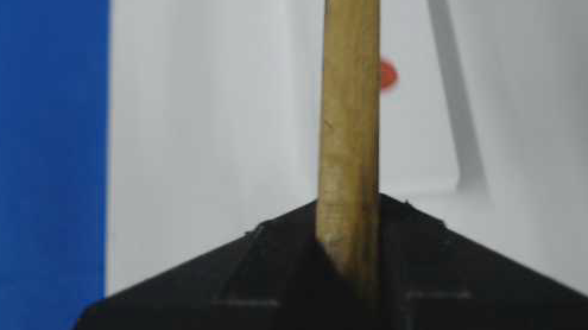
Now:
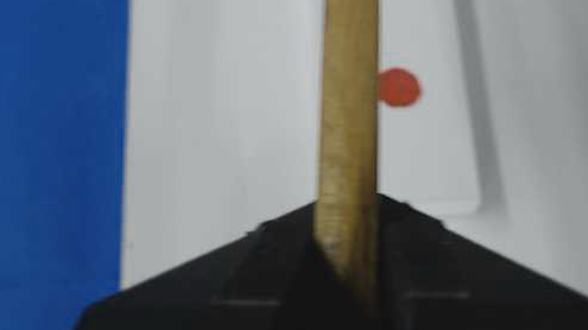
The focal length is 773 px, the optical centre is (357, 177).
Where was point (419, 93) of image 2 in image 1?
[395, 77]
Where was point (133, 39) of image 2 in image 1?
[117, 41]
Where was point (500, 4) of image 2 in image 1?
out of view
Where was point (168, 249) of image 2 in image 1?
[152, 238]
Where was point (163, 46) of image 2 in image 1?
[146, 47]
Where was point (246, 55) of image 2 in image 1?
[227, 52]
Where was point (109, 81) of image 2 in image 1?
[94, 81]
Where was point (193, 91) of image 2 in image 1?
[175, 88]
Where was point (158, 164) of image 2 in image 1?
[142, 157]
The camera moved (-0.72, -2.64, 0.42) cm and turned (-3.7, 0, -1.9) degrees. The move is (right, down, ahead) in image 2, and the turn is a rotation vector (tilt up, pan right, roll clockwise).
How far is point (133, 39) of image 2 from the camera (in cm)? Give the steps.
In image 1: (117, 41)
Lens distortion: small
Corrected for the turn = (117, 41) rotated by (3.7, 0, 1.9) degrees = (119, -19)
Disparity in y = -19 - 39 = -58 px
Pixels from centre = -19 - 177 = -196 px
Depth = (focal length * move down - pixels from centre * move ahead) / disparity = (773 * (-2.64) - (-196) * 0.42) / (-58) = (-2040.72 - (-82.32)) / (-58) = -1958.4 / (-58) = 33.8 cm
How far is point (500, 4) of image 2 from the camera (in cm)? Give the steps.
In image 1: out of view, so can't triangulate
Depth by eye: about 34.9 cm
